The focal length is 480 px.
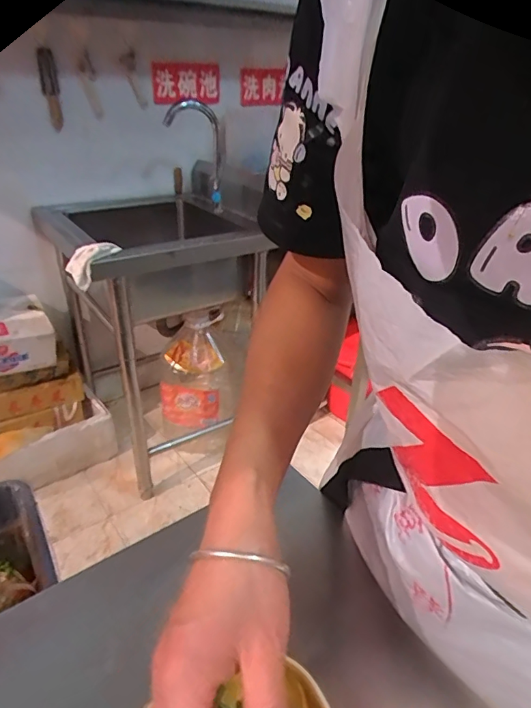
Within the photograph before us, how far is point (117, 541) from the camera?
131.7cm

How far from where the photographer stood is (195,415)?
1.516 meters

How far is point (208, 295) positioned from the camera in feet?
4.542

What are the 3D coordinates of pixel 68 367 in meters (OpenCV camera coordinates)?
(-0.617, 0.042, 1.502)

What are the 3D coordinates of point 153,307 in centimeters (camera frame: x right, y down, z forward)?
(-29.5, -12.3, 126.1)

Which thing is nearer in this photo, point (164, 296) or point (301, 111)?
point (301, 111)

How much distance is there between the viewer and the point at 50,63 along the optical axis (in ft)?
4.853

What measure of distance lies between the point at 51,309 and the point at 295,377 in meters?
1.313

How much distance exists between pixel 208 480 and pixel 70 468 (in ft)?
1.388

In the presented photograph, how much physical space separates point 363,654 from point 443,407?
265mm

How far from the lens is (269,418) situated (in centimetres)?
29.3

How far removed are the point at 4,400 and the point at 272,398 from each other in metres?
1.316

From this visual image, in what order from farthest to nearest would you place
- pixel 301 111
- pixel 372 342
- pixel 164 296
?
pixel 164 296 → pixel 301 111 → pixel 372 342

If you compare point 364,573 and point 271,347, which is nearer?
point 271,347

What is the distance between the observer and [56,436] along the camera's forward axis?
1.411m

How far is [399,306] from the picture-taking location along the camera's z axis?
0.194 metres

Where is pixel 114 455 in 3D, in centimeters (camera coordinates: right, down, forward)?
(-50.0, 33.5, 158.5)

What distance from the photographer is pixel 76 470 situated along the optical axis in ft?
4.873

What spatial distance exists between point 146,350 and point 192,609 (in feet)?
5.305

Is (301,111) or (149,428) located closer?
(301,111)

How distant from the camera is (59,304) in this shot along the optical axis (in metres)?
1.537

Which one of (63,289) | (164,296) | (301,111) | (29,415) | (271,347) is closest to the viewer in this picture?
(301,111)

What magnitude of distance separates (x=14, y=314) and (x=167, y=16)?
87.0cm
